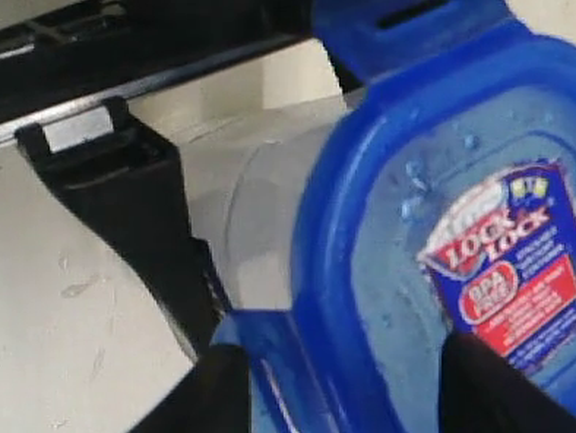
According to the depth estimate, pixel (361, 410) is 11 cm from the camera.
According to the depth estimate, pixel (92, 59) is 14 cm from the camera.
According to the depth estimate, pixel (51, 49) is 14 cm from the camera.
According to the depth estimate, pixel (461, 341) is 11 cm from the camera.
